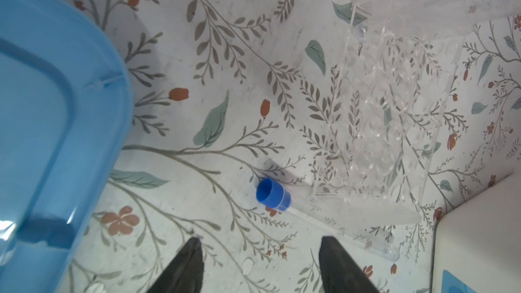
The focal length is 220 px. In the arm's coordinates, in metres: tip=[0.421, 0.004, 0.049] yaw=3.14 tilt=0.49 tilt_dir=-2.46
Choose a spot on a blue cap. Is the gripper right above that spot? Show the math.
Blue cap: pixel (271, 195)
Spot straight below the gripper: (232, 197)
Gap right in the picture ≈ 0.020 m
Gap up in the picture ≈ 0.003 m
Picture right, in the arm's axes = (cos(yaw), sin(yaw)) = (cos(3.14), sin(3.14)) = (-1.000, 0.002)
Picture up, in the arm's axes = (-sin(yaw), cos(yaw)) = (-0.002, -1.000)
Move = gap right × picture right + gap up × picture up = 0.020 × (-1.000, 0.002) + 0.003 × (-0.002, -1.000) = (-0.020, -0.003) m
New position = tip + move = (0.421, 0.004) + (-0.020, -0.003) = (0.401, 0.001) m
Length of the move = √((-0.020)² + (-0.003)²) = 0.02022 m
Lined up (within 0.02 m)? 0.02022 ≥ 0.02, so no
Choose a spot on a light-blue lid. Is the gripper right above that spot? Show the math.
Light-blue lid: pixel (34, 98)
Spot straight below the gripper: (232, 197)
Gap right in the picture ≈ -0.083 m
Gap up in the picture ≈ 0.061 m
Picture right, in the arm's axes = (cos(yaw), sin(yaw)) = (cos(3.14), sin(3.14)) = (-1.000, 0.002)
Picture up, in the arm's axes = (-sin(yaw), cos(yaw)) = (-0.002, -1.000)
Move = gap right × picture right + gap up × picture up = -0.083 × (-1.000, 0.002) + 0.061 × (-0.002, -1.000) = (0.083, -0.061) m
New position = tip + move = (0.421, 0.004) + (0.083, -0.061) = (0.504, -0.057) m
Length of the move = √(0.083² + (-0.061)²) = 0.103 m
Lined up (within 0.02 m)? 0.103 ≥ 0.02, so no
